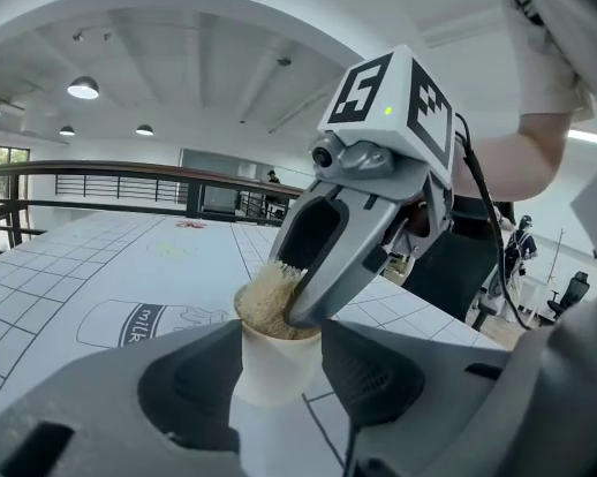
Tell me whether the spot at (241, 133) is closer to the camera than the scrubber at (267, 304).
No.
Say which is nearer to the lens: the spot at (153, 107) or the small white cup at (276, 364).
It's the small white cup at (276, 364).
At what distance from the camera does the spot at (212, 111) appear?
Its depth is about 176.5 in.
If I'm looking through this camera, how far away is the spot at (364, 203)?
Maybe 4.8 in.
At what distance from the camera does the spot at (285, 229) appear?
Its depth is about 6.4 in.
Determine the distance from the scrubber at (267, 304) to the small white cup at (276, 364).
About 1.7 in.
